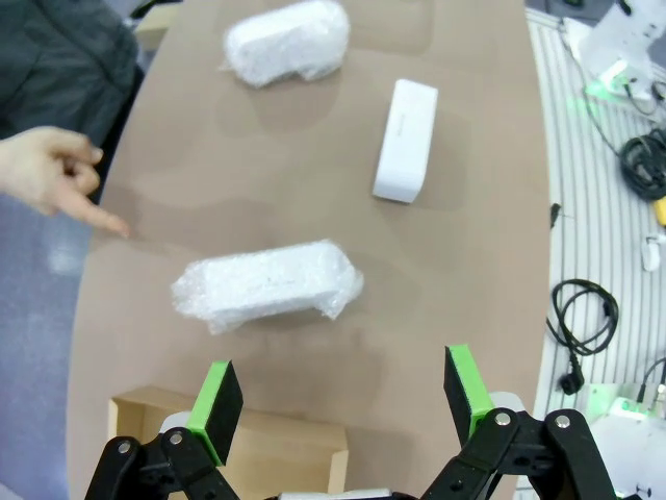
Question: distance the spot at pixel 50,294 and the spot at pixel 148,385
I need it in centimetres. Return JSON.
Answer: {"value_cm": 140}

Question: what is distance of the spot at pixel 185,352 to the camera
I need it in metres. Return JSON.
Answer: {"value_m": 0.41}

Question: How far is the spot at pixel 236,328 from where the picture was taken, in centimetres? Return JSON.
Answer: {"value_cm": 41}

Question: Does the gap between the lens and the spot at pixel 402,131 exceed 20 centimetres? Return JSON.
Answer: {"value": true}

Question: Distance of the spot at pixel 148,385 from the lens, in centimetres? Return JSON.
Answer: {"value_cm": 40}

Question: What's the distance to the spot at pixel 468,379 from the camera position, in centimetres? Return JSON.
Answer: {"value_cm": 11}

